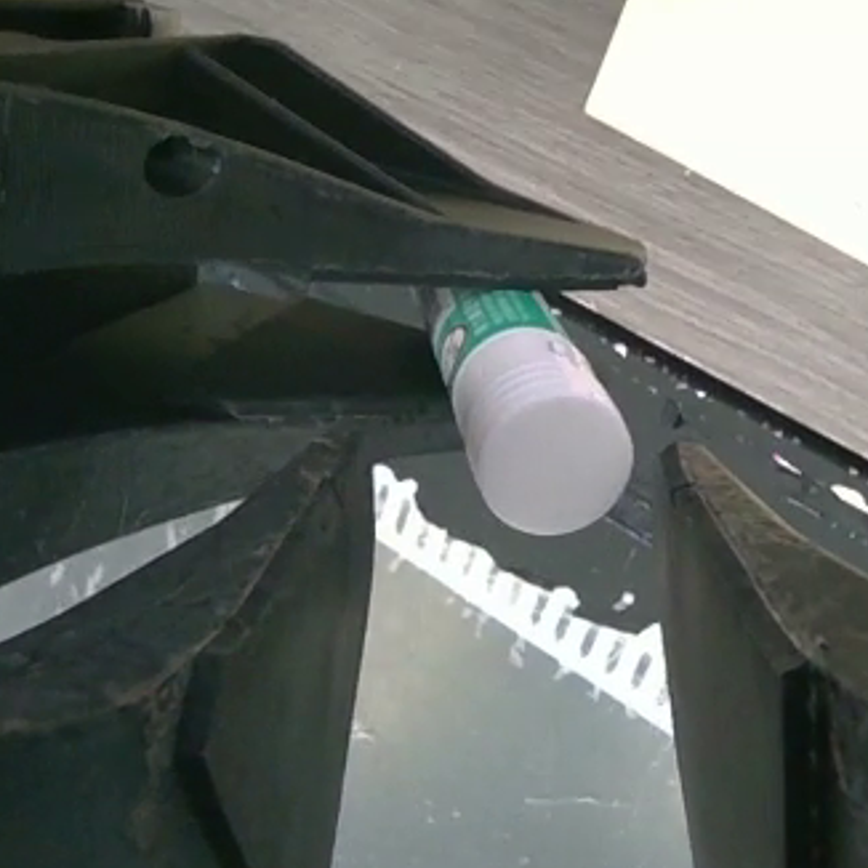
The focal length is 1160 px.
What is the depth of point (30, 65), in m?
0.143
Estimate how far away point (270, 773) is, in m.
0.089
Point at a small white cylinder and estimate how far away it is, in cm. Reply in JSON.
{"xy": [541, 419], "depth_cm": 14.2}
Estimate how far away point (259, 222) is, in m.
0.151
